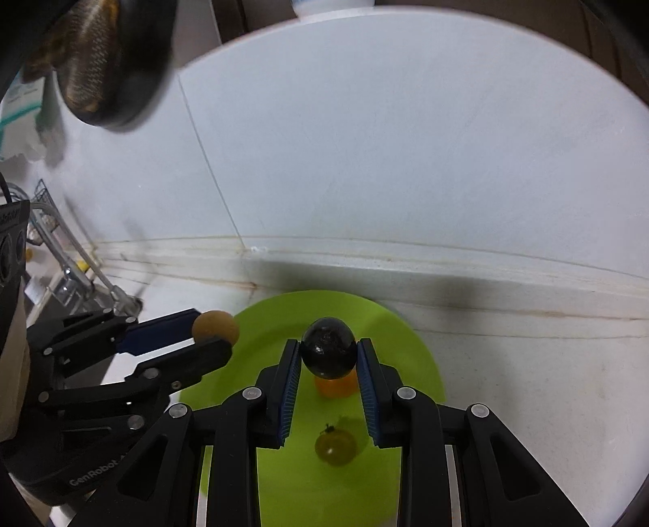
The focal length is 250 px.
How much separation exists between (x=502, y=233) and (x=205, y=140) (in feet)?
0.847

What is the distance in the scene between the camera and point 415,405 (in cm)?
7.0

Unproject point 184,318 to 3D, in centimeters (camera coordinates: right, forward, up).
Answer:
(-8.7, 13.3, -2.4)

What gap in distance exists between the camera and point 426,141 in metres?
0.136

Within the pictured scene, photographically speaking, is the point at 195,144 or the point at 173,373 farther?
the point at 195,144

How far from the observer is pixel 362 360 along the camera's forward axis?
10.3cm

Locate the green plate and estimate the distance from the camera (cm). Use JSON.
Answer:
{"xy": [406, 365], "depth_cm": 17.7}

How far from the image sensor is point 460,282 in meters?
0.199

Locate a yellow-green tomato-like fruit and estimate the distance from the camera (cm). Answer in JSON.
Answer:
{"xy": [335, 446], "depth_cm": 13.5}

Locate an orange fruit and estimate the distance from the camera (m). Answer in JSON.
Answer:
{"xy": [335, 387], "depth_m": 0.167}

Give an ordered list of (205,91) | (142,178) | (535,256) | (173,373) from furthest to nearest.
(142,178) > (535,256) > (205,91) > (173,373)

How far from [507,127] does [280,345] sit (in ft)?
0.814

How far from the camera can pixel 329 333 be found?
0.114 metres

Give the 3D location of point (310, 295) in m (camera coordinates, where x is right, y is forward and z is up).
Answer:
(-0.017, 0.235, -0.016)

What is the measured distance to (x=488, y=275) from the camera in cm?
18.7

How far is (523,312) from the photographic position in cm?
19.7

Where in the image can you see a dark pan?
(106,61)

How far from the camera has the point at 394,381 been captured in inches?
3.44

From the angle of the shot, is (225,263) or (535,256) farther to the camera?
(225,263)

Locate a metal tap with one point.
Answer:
(73, 276)

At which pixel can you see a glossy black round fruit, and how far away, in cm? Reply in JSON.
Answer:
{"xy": [329, 352], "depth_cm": 11.1}

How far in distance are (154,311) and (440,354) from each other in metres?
0.352

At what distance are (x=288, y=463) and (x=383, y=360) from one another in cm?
11.0
